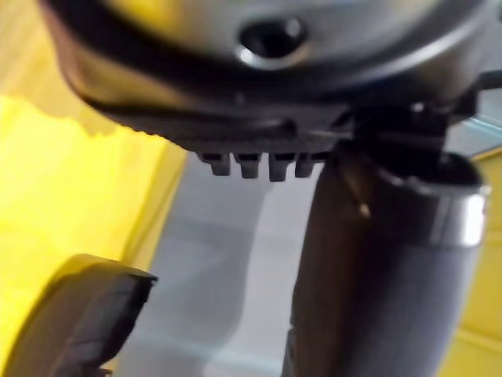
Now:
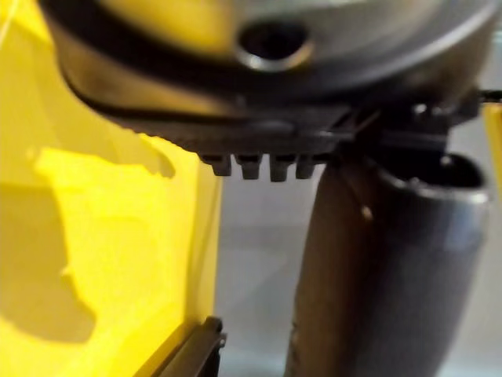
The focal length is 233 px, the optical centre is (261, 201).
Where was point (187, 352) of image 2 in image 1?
[103, 318]
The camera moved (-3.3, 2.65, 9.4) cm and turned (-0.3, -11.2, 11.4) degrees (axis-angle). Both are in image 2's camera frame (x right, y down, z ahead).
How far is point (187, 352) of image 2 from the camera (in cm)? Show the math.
Same point in image 1: (103, 318)
Lens distortion: small
Corrected for the turn = (103, 318) rotated by (0.3, 11.2, -11.4) degrees = (185, 328)
Parallax in y = 328 - 352 = -24 px
Pixels from centre = 328 - 201 = 127 px
Depth = (focal length * move down - pixels from centre * move ahead) / parallax = (233 * 2.65 - 127 * 9.4) / (-24) = (617.45 - 1193.8) / (-24) = -576.35 / (-24) = 24.0 cm
